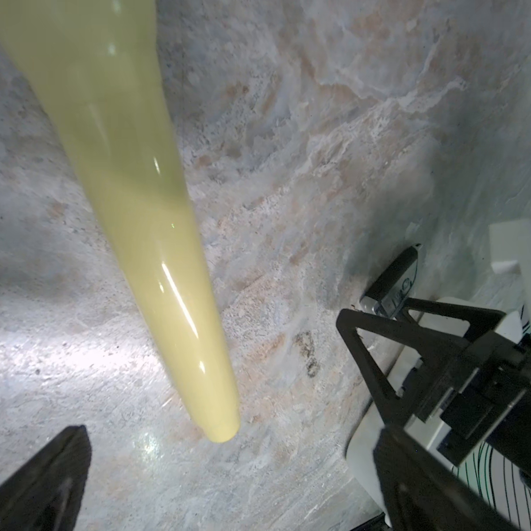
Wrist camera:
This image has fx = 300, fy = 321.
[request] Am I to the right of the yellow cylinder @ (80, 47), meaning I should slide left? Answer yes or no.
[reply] yes
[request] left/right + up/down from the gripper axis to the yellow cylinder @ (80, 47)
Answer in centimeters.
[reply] left: 3.8 centimeters and up: 10.1 centimeters
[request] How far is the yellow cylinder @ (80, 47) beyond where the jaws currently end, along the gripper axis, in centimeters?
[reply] 3.0 centimeters
